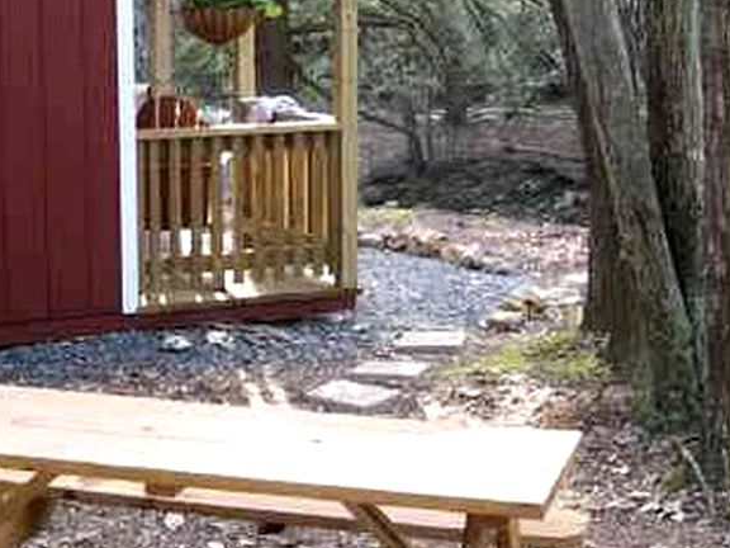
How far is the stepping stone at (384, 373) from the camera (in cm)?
913.3
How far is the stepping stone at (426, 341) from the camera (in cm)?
992.2
